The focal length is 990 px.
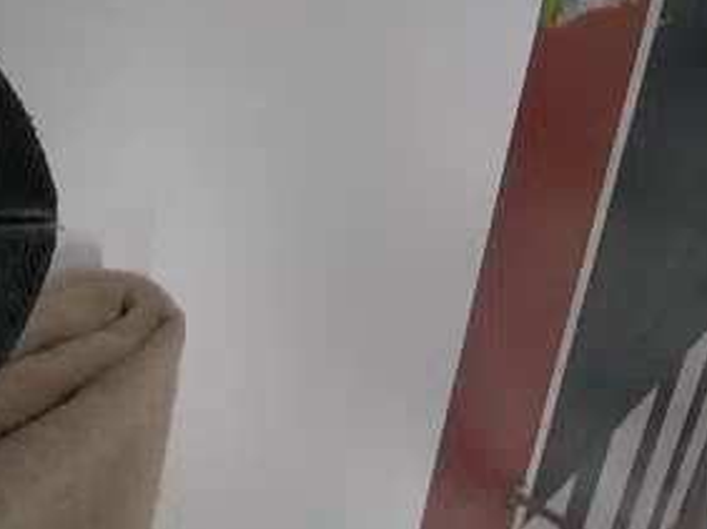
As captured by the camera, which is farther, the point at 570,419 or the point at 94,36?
the point at 570,419

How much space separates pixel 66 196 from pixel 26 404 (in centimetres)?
6.9

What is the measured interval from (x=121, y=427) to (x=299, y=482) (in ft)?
0.747

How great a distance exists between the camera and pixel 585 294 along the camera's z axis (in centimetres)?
353.5

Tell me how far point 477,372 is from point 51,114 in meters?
2.750

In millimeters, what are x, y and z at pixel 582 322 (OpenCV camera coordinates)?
(847, 211, 3629)

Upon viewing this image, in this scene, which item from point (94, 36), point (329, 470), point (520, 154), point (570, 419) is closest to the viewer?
point (94, 36)

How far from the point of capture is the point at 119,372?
1.057ft

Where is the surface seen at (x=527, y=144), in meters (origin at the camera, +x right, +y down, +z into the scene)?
(0.466, -0.323, 2.614)

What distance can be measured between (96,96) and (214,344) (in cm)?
14.0

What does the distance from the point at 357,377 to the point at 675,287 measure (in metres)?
4.303

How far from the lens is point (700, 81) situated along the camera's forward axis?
3.648 metres

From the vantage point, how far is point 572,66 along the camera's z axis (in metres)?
2.638

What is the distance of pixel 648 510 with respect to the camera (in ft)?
20.664

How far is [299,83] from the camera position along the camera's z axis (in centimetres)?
39.5

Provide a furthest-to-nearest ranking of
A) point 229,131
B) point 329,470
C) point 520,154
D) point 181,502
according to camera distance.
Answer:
1. point 520,154
2. point 329,470
3. point 181,502
4. point 229,131

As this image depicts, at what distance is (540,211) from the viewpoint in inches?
112.91

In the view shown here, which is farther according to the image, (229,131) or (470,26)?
(470,26)

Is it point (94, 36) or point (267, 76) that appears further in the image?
point (267, 76)

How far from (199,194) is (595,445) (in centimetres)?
436.3

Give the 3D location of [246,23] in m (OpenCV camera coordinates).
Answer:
(-0.039, -0.088, 0.357)

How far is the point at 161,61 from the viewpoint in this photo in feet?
1.093

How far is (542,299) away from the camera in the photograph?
3182mm
